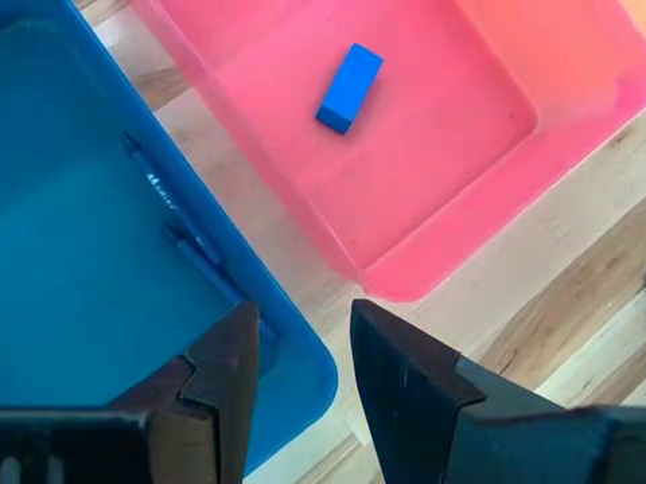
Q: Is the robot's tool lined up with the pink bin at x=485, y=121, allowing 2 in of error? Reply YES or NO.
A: NO.
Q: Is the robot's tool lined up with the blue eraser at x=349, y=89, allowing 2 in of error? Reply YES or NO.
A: NO.
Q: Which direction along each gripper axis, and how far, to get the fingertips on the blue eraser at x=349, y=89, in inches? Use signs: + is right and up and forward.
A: (1.3, 2.2, 6.5)
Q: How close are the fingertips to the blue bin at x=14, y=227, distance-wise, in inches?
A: 7.4
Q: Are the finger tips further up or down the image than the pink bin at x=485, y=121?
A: Down.
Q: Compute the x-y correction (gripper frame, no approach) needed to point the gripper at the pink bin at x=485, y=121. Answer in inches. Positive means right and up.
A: (4.8, 1.4)
